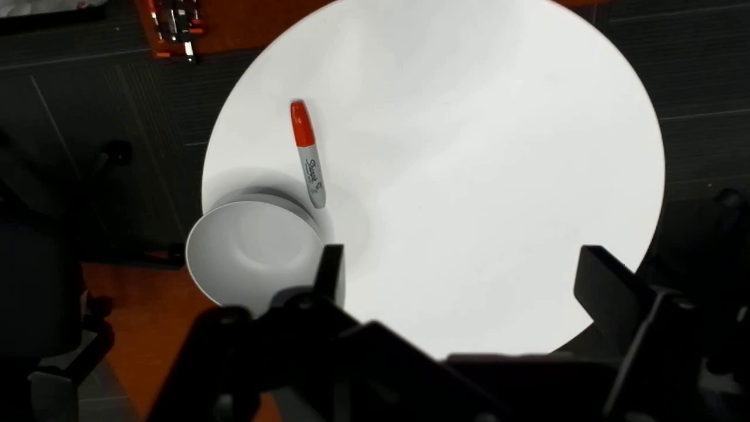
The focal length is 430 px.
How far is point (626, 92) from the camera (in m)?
0.52
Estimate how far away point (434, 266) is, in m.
0.62
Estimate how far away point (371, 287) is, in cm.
63.6
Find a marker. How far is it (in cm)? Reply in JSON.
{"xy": [309, 153], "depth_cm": 51.8}
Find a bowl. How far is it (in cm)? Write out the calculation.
Pixel: (252, 240)
Edge pixels: (225, 204), (277, 291)
Apparent size = sqrt((277 - 225)^2 + (291 - 204)^2) = 101 px
True size ≈ 14.0 cm
Depth = focal length * true size / apparent size = 430 * 14.0 / 101 = 59.6 cm
